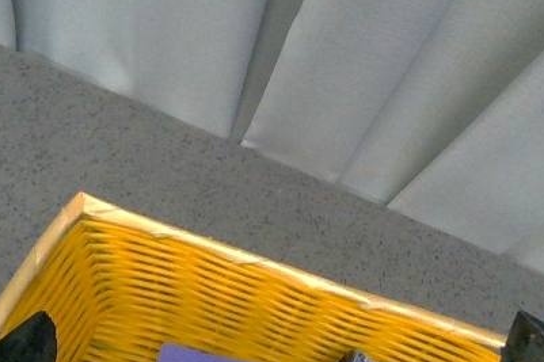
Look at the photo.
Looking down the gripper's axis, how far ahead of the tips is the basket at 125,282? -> 181 millimeters
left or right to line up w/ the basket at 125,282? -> Left
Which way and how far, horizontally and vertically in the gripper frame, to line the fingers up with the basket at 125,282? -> Left: 69 millimeters / down: 117 millimeters
